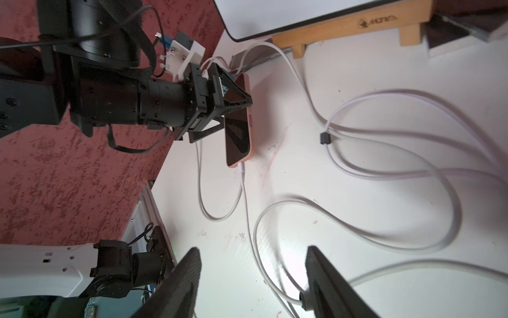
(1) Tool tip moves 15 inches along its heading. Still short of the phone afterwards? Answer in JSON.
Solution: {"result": false}
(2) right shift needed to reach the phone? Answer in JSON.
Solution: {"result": false}
